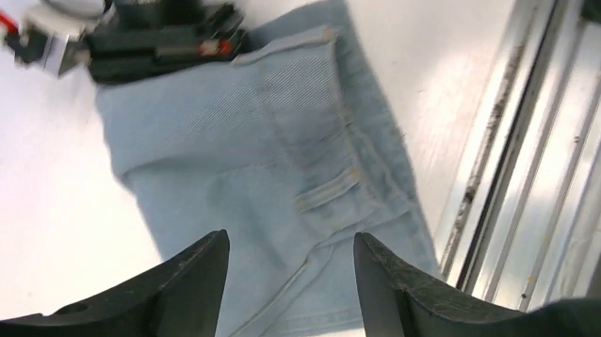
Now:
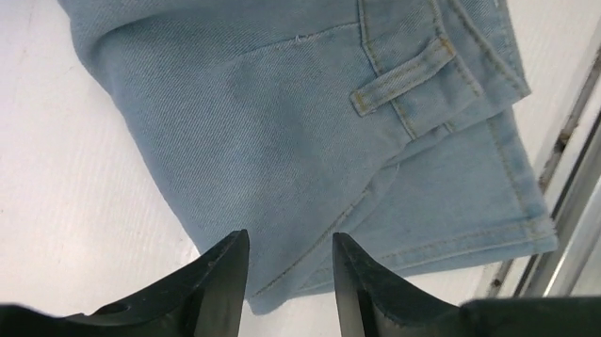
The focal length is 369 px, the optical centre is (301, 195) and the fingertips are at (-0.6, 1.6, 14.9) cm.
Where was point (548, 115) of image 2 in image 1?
[455, 180]
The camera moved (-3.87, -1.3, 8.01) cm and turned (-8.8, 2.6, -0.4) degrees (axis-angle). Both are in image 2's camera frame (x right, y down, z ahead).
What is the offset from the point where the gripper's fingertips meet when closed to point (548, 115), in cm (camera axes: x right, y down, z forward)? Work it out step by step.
Match in image 1: (455, 180)
Lens distortion: small
With the camera's turn undone = (455, 180) rotated by (8.8, -2.6, 0.4) degrees = (439, 124)
Disparity in x = 439 - 548 = -109 px
Pixels from centre = 439 - 301 = 138 px
Depth = (focal length × move right - pixels from centre × move ahead) / disparity = (369 × (-3.87) - 138 × 8.01) / (-109) = (-1428.03 - 1105.38) / (-109) = -2533.41 / (-109) = 23.2 cm
Right of the camera ≈ 15.8 cm
Down from the camera ≈ -5.1 cm
From the fingertips = (right, down, depth) - fingertips = (15.8, -5.1, 23.2) - (-0.6, 1.6, 14.9) = (16.4, -6.7, 8.3) cm
If I closed now, would that point be between the fingertips? no
